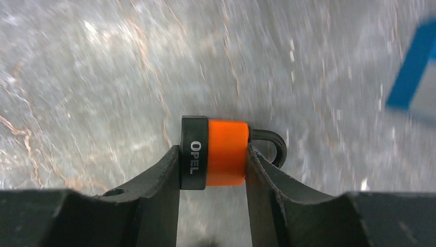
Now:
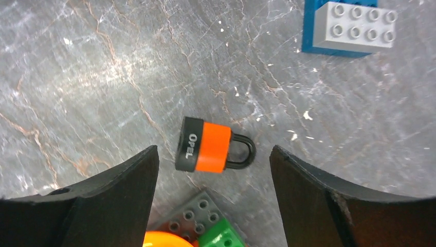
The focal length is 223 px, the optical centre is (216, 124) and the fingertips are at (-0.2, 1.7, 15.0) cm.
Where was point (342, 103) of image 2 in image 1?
[413, 181]
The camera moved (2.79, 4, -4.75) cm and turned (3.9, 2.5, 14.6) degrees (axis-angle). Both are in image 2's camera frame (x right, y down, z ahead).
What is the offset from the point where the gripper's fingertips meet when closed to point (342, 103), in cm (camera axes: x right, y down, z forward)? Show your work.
Match in image 1: (413, 181)
Lens distortion: small
Corrected for the turn = (413, 181) rotated by (-3.9, -2.5, -14.6) degrees = (408, 145)
Parallax in x = 408 - 342 = 66 px
Pixels from centre = 408 - 216 = 192 px
Depth = (focal length × move right - pixels from centre × move ahead) / parallax = (223 × 2.79 - 192 × (-4.75)) / 66 = (622.17 - (-912)) / 66 = 1534.17 / 66 = 23.2 cm
Right of the camera = (x - centre x) × depth / focal length = (342 - 216) × 23.2 / 223 = 13.1 cm
Down from the camera = (y - centre y) × depth / focal length = (103 - 124) × 23.2 / 223 = -2.2 cm
Offset = (right, down, depth) - fingertips = (13.1, -2.2, 23.2) - (-0.2, 1.7, 15.0) = (13.3, -3.9, 8.2) cm
If I closed now, would that point be between the fingertips? no
